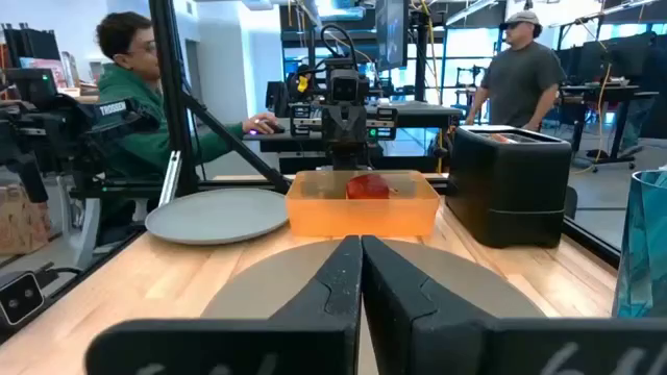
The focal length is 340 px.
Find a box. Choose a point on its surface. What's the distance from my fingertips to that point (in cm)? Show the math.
Where the fingertips would meet: at (362, 246), depth ~ 10.9 cm
Box: at (325, 215), depth ~ 56.0 cm
Ahead = object depth - fingertip depth = 56.0 - 10.9 = 45.1 cm
Right of the fingertips ~ -1.8 cm
Down from the fingertips ~ 2.4 cm
Straight-line distance = sqrt(ahead**2 + right**2 + down**2) = sqrt(45.1**2 + (-1.8)**2 + 2.4**2) = 45.2 cm
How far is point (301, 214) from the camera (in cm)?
56.2
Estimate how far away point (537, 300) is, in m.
0.40
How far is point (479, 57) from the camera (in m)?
4.74
